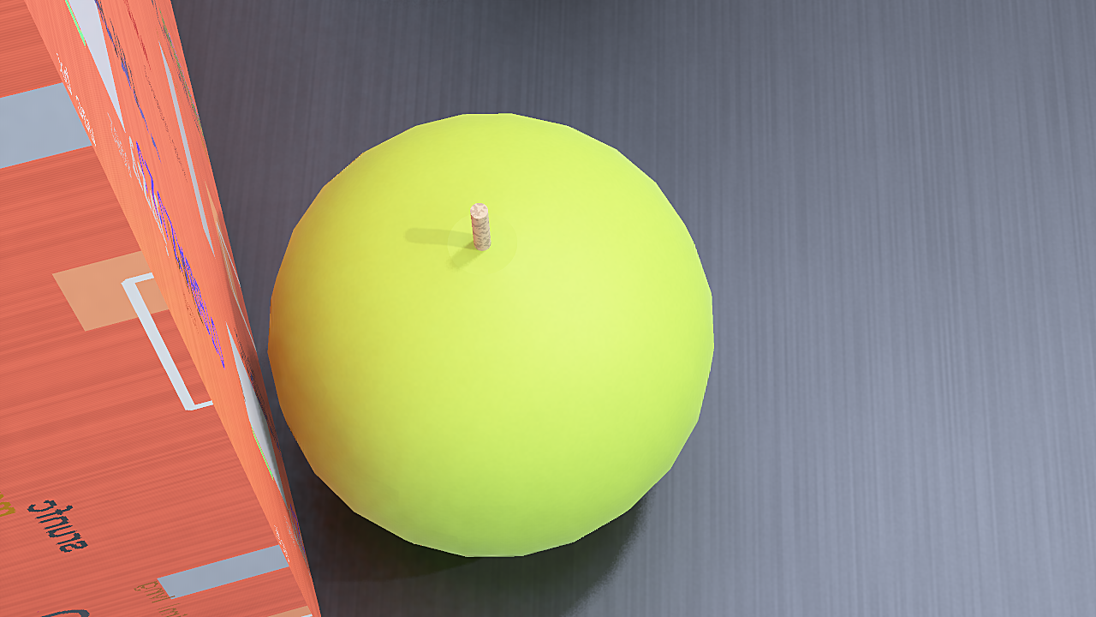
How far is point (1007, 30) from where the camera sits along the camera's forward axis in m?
0.37

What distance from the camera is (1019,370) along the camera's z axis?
0.34 metres

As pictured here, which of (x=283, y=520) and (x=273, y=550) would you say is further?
(x=283, y=520)

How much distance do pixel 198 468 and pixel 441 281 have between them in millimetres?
57

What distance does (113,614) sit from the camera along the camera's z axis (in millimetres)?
272

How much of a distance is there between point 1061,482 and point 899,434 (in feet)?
0.09

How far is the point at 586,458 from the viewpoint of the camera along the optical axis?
0.28m

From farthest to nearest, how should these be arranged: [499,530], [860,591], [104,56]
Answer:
1. [860,591]
2. [499,530]
3. [104,56]

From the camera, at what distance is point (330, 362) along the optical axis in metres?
0.28

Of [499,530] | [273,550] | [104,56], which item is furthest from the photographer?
[499,530]

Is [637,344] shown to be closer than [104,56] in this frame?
No

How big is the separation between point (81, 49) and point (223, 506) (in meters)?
0.09

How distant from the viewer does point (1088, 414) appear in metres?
0.34

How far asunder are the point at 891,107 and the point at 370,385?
133 millimetres

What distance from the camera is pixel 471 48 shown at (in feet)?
1.21

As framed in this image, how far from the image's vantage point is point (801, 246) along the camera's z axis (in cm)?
35.1

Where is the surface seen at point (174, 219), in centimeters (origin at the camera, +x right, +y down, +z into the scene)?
(-4.5, -1.1, 23.3)

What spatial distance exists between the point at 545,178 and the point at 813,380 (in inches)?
3.10

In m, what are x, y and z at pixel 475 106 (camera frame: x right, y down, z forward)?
(-0.014, -0.038, 0.364)

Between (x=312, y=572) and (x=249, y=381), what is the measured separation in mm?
44

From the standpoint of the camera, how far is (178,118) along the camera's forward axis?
0.30 m

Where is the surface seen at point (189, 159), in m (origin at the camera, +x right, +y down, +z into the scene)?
(-0.055, -0.023, 0.297)
